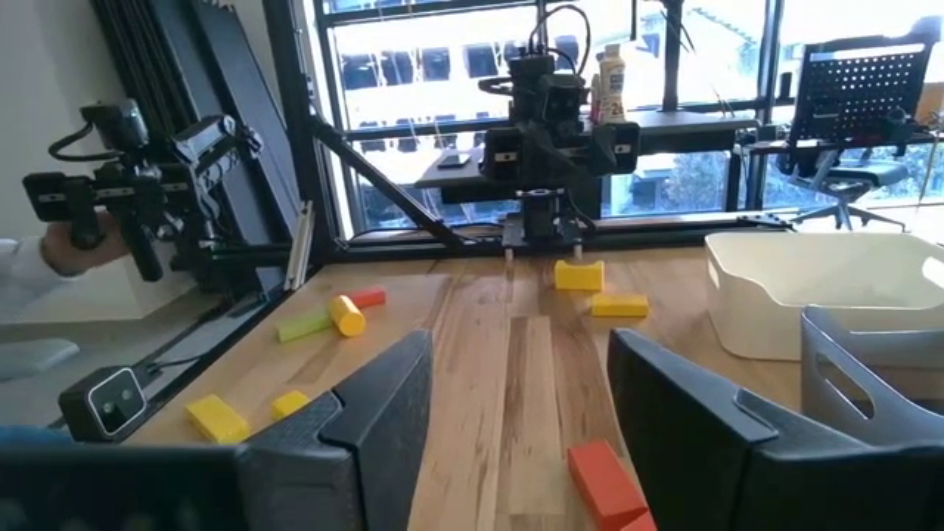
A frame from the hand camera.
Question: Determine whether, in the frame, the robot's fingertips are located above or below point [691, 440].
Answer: Above

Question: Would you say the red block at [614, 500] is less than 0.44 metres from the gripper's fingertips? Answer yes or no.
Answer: Yes

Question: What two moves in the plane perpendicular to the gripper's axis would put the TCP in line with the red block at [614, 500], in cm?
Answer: right 6.8 and down 17.2

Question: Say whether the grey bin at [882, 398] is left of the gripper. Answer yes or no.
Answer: No

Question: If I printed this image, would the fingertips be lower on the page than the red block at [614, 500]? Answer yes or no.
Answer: No

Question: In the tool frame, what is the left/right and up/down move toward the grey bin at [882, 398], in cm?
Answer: right 20.6 and down 10.1

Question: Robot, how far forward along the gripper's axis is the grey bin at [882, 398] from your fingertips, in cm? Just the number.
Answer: 12.1

